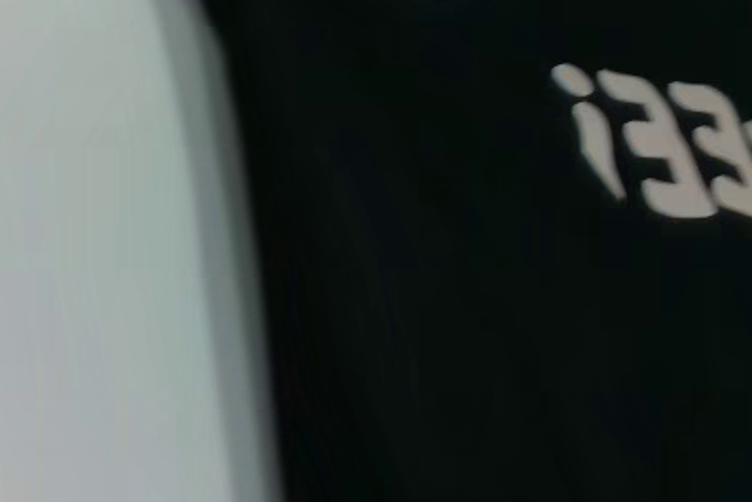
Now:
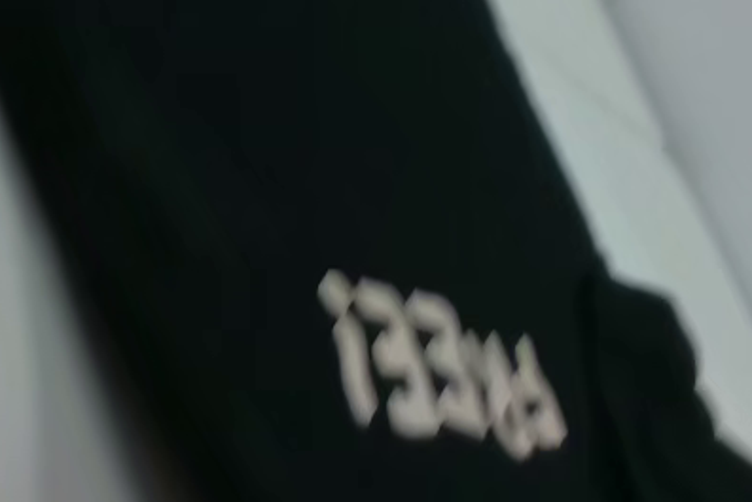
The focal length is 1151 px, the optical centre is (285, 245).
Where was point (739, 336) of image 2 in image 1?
out of view
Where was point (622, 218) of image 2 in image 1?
out of view
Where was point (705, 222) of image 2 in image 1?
out of view
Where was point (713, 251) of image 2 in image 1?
out of view
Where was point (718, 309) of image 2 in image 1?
out of view
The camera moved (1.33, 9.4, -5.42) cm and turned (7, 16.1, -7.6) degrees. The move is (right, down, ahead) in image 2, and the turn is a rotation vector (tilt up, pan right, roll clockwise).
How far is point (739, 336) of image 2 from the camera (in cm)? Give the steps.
Match in image 1: out of view, so can't triangulate
Estimated depth ≈ 92.0 cm
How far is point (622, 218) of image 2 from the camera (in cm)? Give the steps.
Match in image 1: out of view, so can't triangulate
Estimated depth ≈ 78.7 cm
